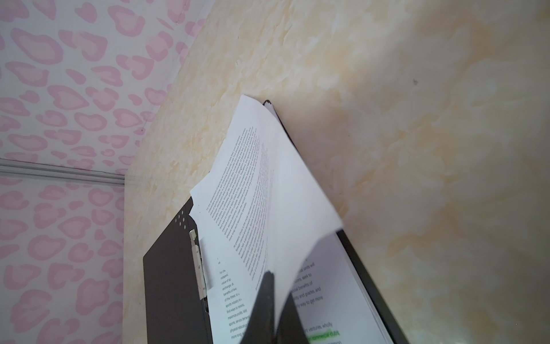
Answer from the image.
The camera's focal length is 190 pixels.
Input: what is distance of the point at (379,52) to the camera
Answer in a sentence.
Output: The point at (379,52) lies at roughly 17.5 centimetres from the camera.
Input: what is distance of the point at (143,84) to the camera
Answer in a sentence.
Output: The point at (143,84) lies at roughly 54.1 centimetres from the camera.
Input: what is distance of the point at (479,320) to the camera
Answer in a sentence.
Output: The point at (479,320) lies at roughly 11.4 centimetres from the camera.
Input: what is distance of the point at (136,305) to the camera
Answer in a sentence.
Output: The point at (136,305) lies at roughly 46.8 centimetres from the camera.
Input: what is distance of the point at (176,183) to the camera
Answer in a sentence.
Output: The point at (176,183) lies at roughly 42.2 centimetres from the camera.
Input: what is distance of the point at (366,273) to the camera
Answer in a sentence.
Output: The point at (366,273) lies at roughly 15.6 centimetres from the camera.
